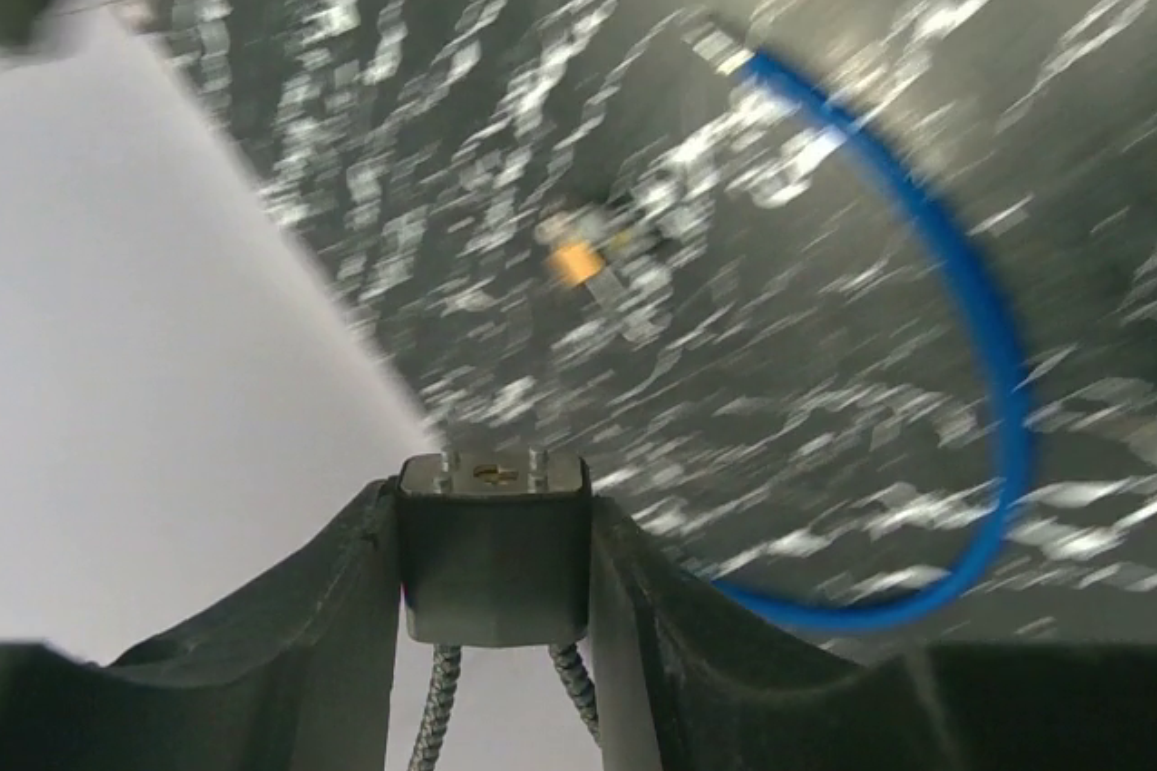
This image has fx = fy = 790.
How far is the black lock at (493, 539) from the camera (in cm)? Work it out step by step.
Physical span ≈ 3.4 cm
Endpoints: (492, 453), (496, 647)
Span in the image = √((496 - 492)² + (647 - 453)²) = 194 px
Distance = focal length · physical span / span in the image = 790 · 3.4 / 194 = 13.8 cm
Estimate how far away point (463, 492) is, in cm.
12.9
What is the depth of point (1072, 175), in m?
0.290
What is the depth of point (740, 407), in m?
0.476
